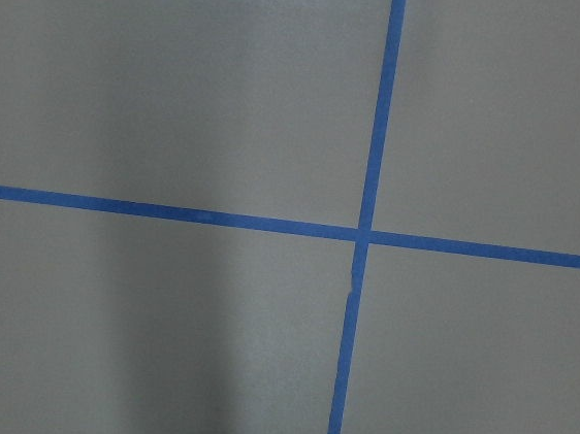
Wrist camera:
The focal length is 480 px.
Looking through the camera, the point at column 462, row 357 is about 37.5 centimetres away.
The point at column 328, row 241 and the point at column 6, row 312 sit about 25.1 centimetres from each other.
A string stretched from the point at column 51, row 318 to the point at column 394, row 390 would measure 27.1 centimetres.
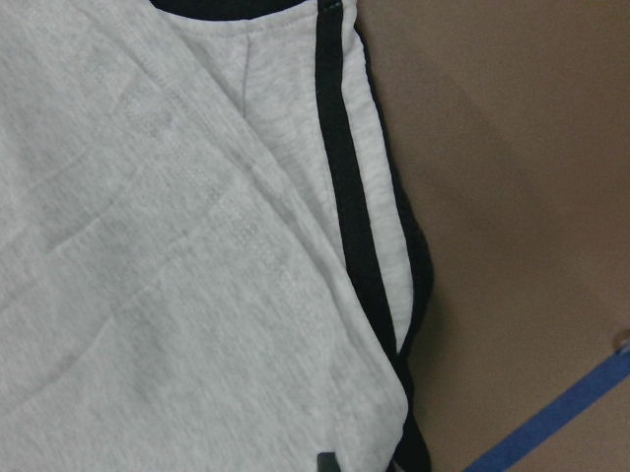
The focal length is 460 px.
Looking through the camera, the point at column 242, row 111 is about 20.2 centimetres away.
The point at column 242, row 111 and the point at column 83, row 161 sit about 7.9 centimetres from each other.
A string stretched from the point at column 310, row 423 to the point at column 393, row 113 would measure 13.2 centimetres.
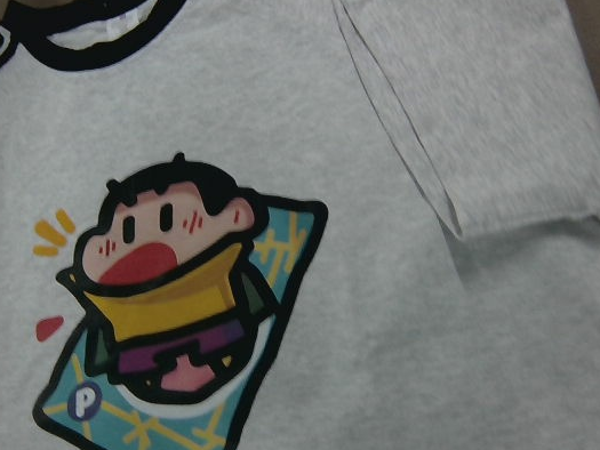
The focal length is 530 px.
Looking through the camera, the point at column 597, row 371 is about 24.8 centimetres away.
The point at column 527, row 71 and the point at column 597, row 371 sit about 15.7 centimetres from each other.
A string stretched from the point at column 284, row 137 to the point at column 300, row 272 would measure 8.6 centimetres.
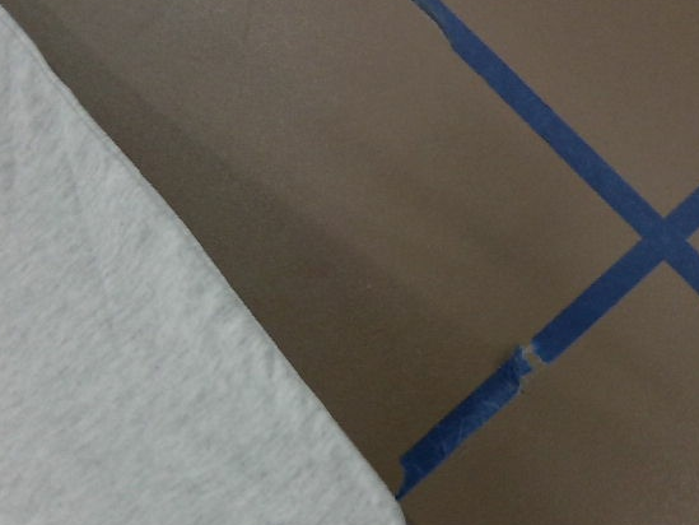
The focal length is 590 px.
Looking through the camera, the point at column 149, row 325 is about 19.6 centimetres away.
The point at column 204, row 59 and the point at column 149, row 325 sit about 10.4 centimetres from each other.
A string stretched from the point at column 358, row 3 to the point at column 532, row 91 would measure 7.4 centimetres.
